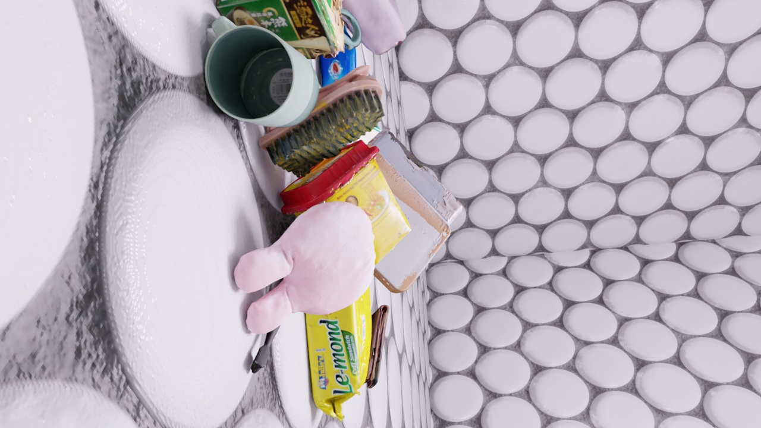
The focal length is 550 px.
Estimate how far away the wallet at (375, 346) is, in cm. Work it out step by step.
Endpoints: (382, 305), (368, 388)
True span ~ 13.9 cm
Apparent span = sqrt((382 - 368)**2 + (388 - 305)**2) = 84 px
Depth = focal length * true span / apparent span = 550 * 13.9 / 84 = 91.0 cm
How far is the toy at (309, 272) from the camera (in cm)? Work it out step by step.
Endpoints: (235, 283), (374, 240)
True span ~ 14.6 cm
Apparent span = sqrt((374 - 235)**2 + (283 - 240)**2) = 145 px
Depth = focal length * true span / apparent span = 550 * 14.6 / 145 = 55.4 cm
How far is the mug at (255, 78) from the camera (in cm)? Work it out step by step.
Endpoints: (204, 76), (317, 76)
True span ~ 10.8 cm
Apparent span = 317 - 204 = 113 px
Depth = focal length * true span / apparent span = 550 * 10.8 / 113 = 52.6 cm
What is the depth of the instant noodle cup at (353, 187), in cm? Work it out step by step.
Endpoints: (313, 167), (381, 260)
True span ~ 13.8 cm
Apparent span = sqrt((381 - 313)**2 + (260 - 167)**2) = 115 px
Depth = focal length * true span / apparent span = 550 * 13.8 / 115 = 66.0 cm
